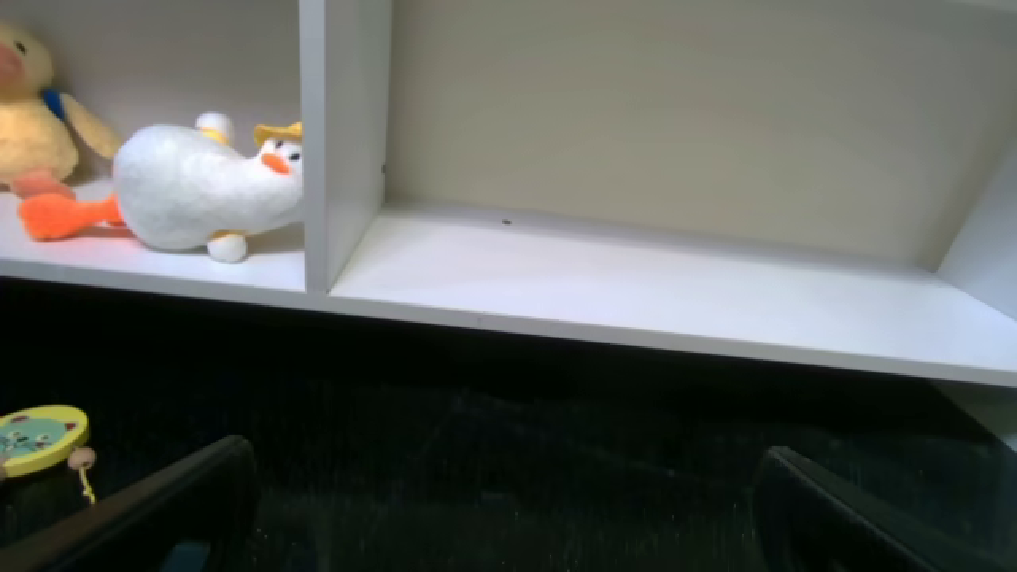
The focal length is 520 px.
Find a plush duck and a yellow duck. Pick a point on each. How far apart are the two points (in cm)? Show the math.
Plush duck: at (202, 197), depth ≈ 29.6 cm
Yellow duck: at (40, 158), depth ≈ 35.9 cm
Offset across the image ≈ 15.5 cm
Depth offset = 35.9 - 29.6 = 6.3 cm
Straight-line distance = √(offset across the image² + depth offset²) = √(15.5² + 6.3²) = 16.7 cm
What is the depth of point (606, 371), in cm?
42.2
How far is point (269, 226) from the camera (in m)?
0.316
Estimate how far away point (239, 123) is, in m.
0.422
